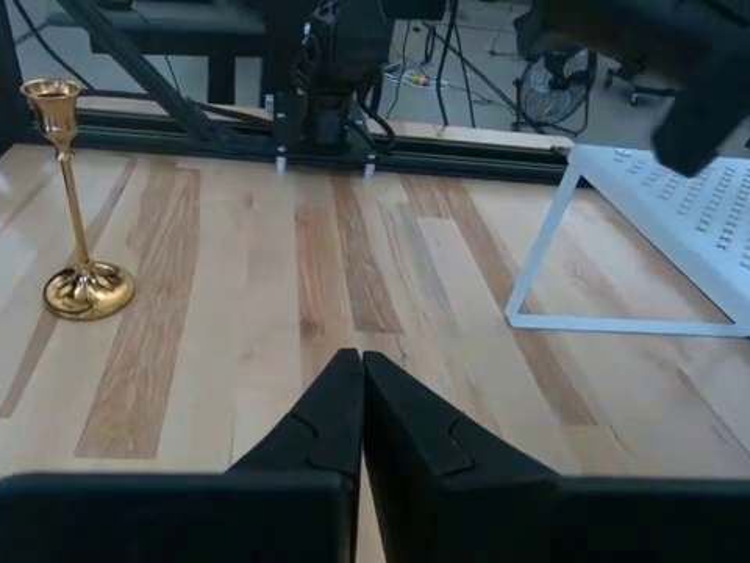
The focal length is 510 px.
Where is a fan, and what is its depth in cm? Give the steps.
Position in the image: (553, 85)
Opposite edges: (516, 85), (587, 93)
Apparent size = √((587 - 516)² + (93 - 85)²) = 71 px
Actual size ≈ 49.2 cm
Distance = focal length × actual size / apparent size = 510 × 49.2 / 71 = 353.4 cm
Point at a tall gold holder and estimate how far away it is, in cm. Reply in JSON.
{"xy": [88, 291], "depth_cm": 37.6}
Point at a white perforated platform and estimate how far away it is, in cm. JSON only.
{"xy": [724, 219], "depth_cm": 26.8}
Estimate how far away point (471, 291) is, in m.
0.449
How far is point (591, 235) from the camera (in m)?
0.554
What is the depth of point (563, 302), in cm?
45.2
